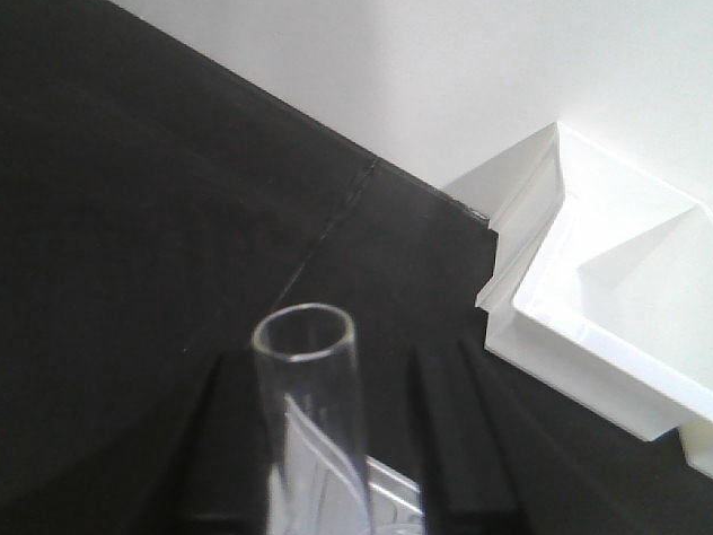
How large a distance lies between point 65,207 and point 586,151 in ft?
1.420

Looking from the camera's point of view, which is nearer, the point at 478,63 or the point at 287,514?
the point at 287,514

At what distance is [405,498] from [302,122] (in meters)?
0.398

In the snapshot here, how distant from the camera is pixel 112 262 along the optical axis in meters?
0.309

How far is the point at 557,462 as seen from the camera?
7.7 centimetres

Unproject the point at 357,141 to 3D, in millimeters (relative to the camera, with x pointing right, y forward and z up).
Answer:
(1, 567, 130)

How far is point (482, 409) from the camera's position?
87 mm

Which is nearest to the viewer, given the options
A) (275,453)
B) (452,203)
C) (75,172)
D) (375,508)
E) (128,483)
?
(128,483)

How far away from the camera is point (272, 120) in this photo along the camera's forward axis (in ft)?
1.768

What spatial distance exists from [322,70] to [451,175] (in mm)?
167

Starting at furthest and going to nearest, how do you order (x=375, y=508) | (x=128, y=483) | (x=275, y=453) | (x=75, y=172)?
(x=75, y=172)
(x=375, y=508)
(x=275, y=453)
(x=128, y=483)

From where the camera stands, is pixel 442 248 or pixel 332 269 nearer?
pixel 332 269

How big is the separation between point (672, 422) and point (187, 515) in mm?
388

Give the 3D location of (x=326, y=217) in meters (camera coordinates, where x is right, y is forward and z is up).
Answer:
(-0.024, 0.447, 0.041)

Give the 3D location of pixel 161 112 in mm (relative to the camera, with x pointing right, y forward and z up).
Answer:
(-164, 457, 130)

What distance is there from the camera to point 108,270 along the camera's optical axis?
0.998ft

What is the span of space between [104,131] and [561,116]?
1.278 feet

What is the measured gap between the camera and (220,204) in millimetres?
395

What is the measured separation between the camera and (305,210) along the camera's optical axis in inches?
17.33

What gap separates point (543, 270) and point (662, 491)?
6.72 inches

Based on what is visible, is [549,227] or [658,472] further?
[658,472]

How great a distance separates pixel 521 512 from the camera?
6.7cm

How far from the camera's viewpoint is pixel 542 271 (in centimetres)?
34.8
